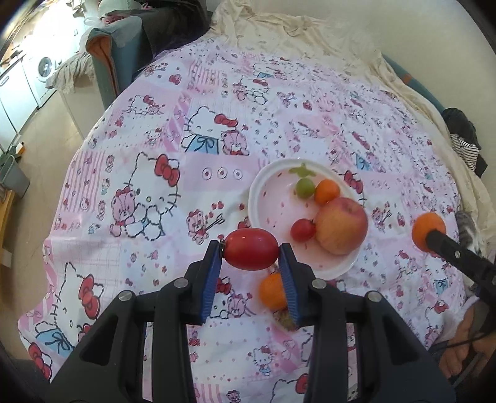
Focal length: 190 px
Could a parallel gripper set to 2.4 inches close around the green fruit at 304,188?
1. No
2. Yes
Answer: 2. Yes
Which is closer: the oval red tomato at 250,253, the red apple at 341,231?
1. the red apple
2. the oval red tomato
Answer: 2. the oval red tomato
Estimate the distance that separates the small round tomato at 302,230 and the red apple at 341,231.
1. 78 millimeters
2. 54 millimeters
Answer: 2. 54 millimeters
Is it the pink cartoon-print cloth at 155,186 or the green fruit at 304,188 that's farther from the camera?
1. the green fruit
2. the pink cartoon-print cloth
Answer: 1. the green fruit
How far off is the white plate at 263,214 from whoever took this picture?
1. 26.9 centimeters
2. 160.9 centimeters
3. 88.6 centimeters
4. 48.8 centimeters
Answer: 1. 26.9 centimeters
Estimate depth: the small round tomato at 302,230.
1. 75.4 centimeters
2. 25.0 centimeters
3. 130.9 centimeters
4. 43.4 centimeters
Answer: 2. 25.0 centimeters
